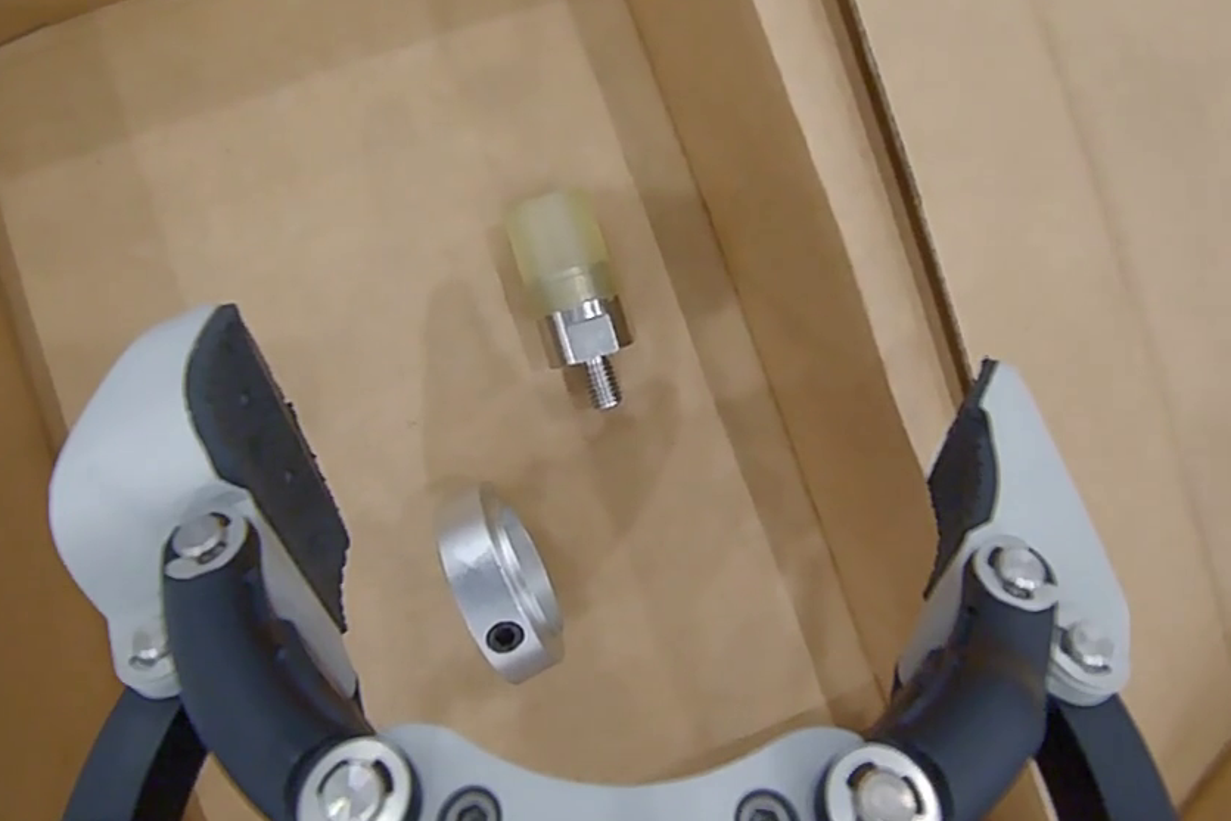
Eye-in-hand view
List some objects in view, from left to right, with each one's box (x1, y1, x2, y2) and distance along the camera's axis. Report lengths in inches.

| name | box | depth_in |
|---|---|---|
| silver metal shaft collar | [438, 485, 563, 682] | 6.3 |
| metal threaded bolt fitting | [506, 189, 631, 411] | 7.5 |

